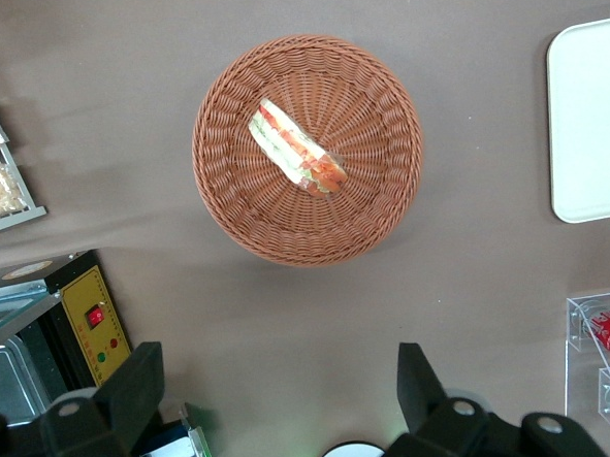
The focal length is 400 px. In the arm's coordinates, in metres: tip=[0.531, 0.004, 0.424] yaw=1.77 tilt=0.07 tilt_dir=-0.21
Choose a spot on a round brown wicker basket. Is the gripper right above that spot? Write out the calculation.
Round brown wicker basket: pixel (329, 86)
Going straight down, the gripper lands at: (310, 192)
Offset right in the picture ≈ 0.027 m
Offset up in the picture ≈ 0.140 m
Picture right, in the arm's axes = (cos(yaw), sin(yaw)) = (cos(1.77), sin(1.77)) = (-0.198, 0.980)
Picture up, in the arm's axes = (-sin(yaw), cos(yaw)) = (-0.980, -0.198)
Move = offset right · picture right + offset up · picture up = 0.027 · (-0.198, 0.980) + 0.140 · (-0.980, -0.198) = (-0.143, -0.001) m
Goal = tip + move = (0.531, 0.004) + (-0.143, -0.001) = (0.388, 0.003) m
Distance to move = √((-0.143)² + (-0.001)²) = 0.143 m
Lined up (within 0.02 m)? 0.143 ≥ 0.02, so no
